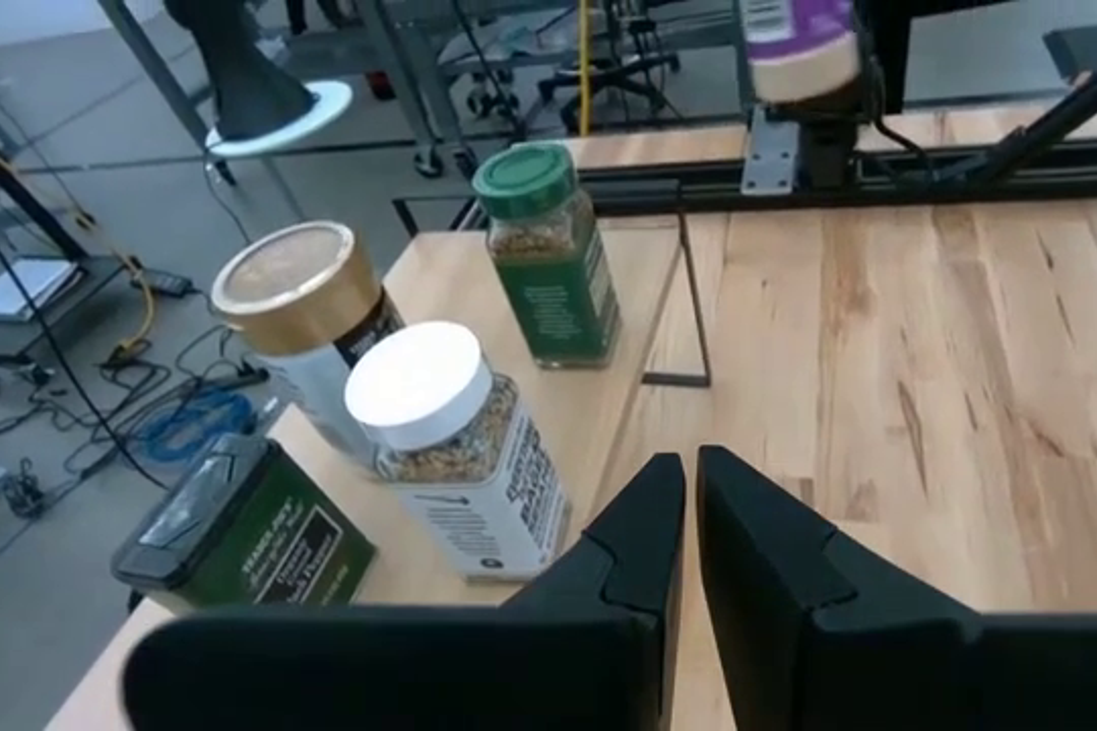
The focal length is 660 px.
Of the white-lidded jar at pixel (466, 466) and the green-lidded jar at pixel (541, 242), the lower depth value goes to the white-lidded jar.
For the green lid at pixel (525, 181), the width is 4.1 centimetres.
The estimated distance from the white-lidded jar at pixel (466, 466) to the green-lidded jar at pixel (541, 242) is 12.0 centimetres.
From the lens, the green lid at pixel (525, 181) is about 27.9 centimetres away.
